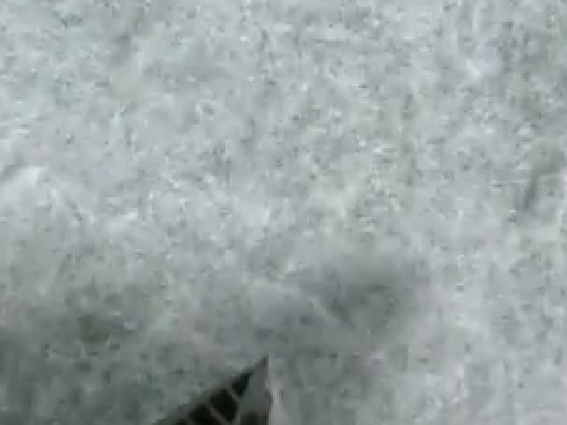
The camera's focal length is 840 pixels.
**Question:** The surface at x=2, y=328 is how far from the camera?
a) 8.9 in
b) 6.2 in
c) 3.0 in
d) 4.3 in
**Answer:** b

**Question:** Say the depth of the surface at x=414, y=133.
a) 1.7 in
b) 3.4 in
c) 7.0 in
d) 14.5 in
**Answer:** c

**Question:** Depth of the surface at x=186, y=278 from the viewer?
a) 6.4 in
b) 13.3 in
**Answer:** a

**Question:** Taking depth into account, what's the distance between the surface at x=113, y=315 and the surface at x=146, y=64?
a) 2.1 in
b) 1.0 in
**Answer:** a

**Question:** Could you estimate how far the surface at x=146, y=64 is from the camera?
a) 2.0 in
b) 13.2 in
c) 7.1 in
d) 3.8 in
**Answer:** c

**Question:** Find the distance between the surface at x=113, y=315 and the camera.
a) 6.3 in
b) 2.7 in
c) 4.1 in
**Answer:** a

